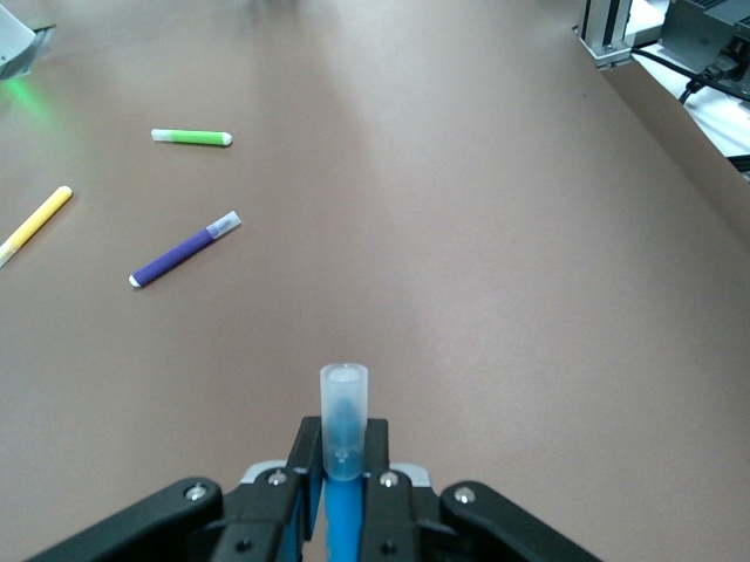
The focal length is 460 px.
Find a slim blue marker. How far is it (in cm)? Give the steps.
Pixel: (215, 231)
Edges: (131, 284), (237, 216)
Size in the image = √((237 − 131)² + (284 − 216)²) = 126 px
Physical size ≈ 13.1 cm
Distance = focal length × physical size / size in the image = 460 × 13.1 / 126 = 47.8 cm
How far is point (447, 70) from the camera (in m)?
0.569
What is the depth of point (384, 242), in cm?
44.1
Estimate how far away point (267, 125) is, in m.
0.591
